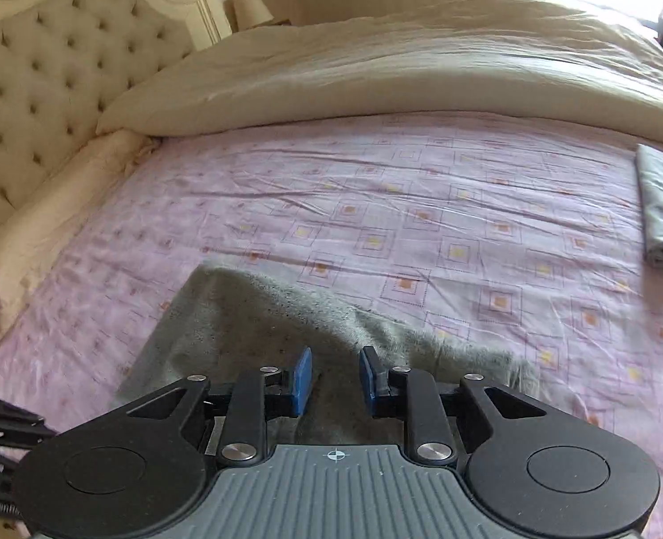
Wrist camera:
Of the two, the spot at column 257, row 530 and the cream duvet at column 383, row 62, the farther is the cream duvet at column 383, row 62.
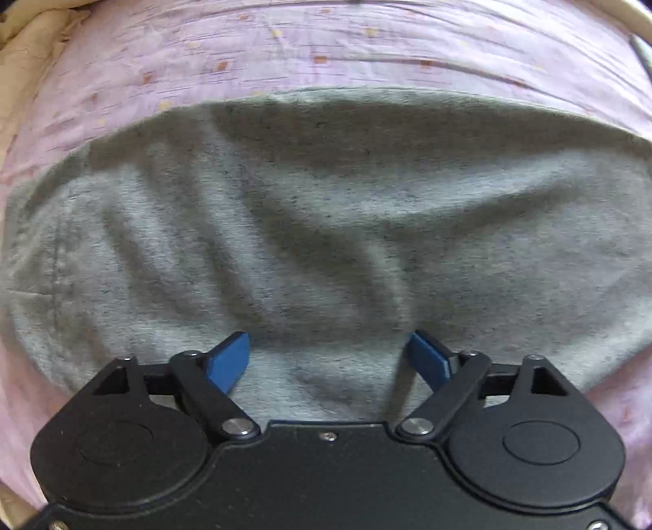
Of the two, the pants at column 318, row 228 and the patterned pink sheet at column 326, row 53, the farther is the patterned pink sheet.
